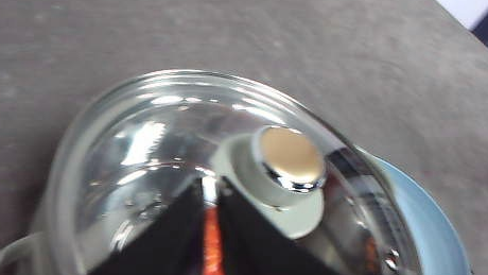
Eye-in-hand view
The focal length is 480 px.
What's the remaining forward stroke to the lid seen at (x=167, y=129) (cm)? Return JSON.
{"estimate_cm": 20.8}
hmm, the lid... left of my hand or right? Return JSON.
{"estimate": "left"}
